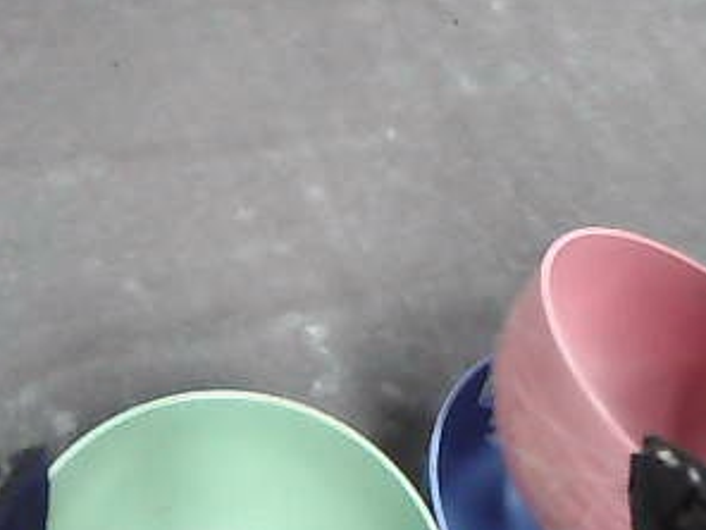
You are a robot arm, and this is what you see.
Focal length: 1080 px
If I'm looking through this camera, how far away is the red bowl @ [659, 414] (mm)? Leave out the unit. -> 446
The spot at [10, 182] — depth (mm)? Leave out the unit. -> 526
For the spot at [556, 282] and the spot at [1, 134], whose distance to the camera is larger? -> spot at [1, 134]
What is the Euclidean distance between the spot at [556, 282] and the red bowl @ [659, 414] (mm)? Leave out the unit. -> 79
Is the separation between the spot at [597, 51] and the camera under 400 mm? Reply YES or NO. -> NO.
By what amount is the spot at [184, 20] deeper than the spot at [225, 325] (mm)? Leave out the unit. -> 133
